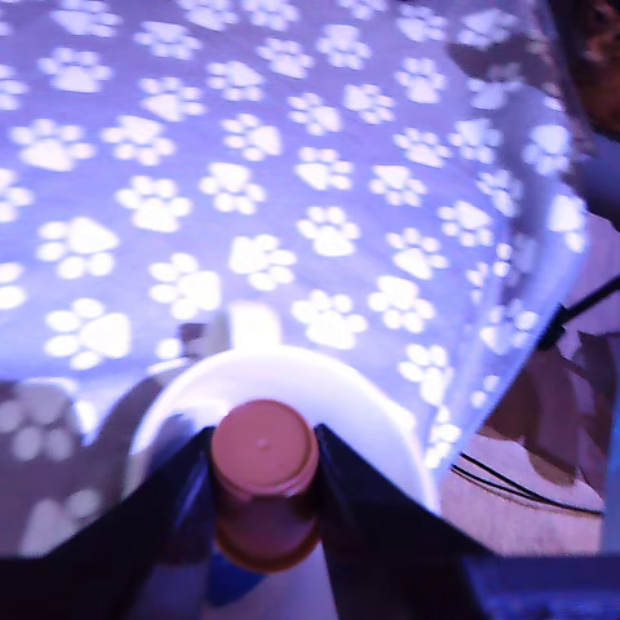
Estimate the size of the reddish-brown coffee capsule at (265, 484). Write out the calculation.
Actual size ≈ 3.5 cm
Edges: (265, 399), (265, 571)
Apparent size = 571 - 399 = 172 px
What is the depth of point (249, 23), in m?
0.356
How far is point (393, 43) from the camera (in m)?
0.373
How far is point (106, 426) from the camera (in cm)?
21.6
